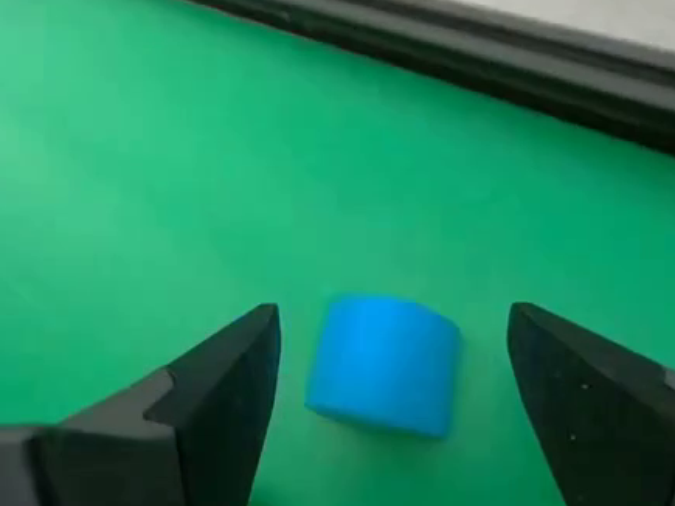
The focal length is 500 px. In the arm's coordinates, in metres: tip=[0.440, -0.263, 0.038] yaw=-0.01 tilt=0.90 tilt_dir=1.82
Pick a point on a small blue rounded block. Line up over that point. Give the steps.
Small blue rounded block: at (384, 362)
Going straight down, the gripper lands at: (403, 337)
Gap right in the picture ≈ -0.005 m
Gap up in the picture ≈ -0.005 m
Picture right, in the arm's axes = (cos(yaw), sin(yaw)) = (cos(-0.01), sin(-0.01)) = (1.000, -0.010)
Picture up, in the arm's axes = (-sin(yaw), cos(yaw)) = (0.010, 1.000)
Move = gap right × picture right + gap up × picture up = -0.005 × (1.000, -0.010) + (-0.005) × (0.010, 1.000) = (-0.005, -0.005) m
Target = tip + move = (0.440, -0.263) + (-0.005, -0.005) = (0.435, -0.268) m
Length of the move = √((-0.005)² + (-0.005)²) = 0.007 m
Lined up before the move (within 0.02 m)? 0.007 < 0.02, so yes
